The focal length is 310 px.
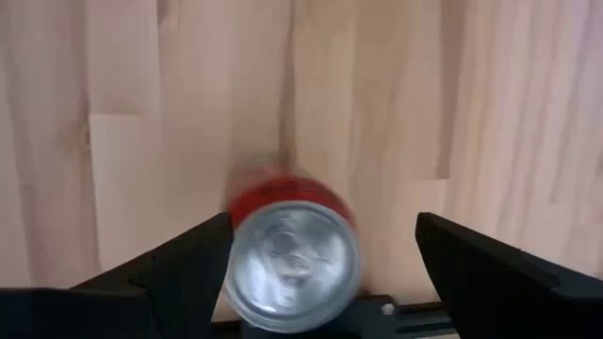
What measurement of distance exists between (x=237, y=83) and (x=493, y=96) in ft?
0.692

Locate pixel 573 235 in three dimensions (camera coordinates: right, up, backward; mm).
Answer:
(264, -63, -290)

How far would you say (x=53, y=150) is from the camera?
0.652 ft

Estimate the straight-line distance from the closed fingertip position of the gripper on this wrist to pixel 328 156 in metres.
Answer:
0.129

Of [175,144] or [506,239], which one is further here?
[506,239]

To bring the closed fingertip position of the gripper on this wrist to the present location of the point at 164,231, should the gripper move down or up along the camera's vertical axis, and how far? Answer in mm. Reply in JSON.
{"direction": "down", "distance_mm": 25}

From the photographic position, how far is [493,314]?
71mm

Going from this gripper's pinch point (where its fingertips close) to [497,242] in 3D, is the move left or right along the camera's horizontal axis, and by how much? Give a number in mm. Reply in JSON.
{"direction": "right", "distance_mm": 41}

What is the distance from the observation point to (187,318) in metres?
0.074

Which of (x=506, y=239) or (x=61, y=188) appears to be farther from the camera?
(x=506, y=239)

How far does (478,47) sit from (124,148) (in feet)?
0.923

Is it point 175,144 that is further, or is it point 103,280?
point 175,144

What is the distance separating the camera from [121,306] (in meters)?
0.051

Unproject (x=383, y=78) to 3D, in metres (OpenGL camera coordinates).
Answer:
(0.065, 0.071, -0.235)

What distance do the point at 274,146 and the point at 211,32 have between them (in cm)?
8.9

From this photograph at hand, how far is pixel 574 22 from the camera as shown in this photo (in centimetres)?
25.9

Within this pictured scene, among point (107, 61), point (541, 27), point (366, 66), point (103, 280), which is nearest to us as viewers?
point (103, 280)

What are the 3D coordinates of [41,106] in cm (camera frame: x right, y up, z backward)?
(-16.6, 4.1, -19.4)

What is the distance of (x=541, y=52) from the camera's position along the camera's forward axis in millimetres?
258

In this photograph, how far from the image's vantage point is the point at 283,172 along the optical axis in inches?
9.01

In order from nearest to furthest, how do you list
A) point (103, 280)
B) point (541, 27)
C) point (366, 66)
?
point (103, 280) → point (366, 66) → point (541, 27)

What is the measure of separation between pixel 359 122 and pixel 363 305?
0.144 meters

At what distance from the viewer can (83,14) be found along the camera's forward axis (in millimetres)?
192

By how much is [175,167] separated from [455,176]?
0.737ft

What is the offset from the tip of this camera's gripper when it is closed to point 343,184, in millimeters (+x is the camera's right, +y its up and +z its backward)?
(24, 8, -131)

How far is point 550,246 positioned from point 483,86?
17.0cm

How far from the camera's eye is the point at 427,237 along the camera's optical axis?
99mm
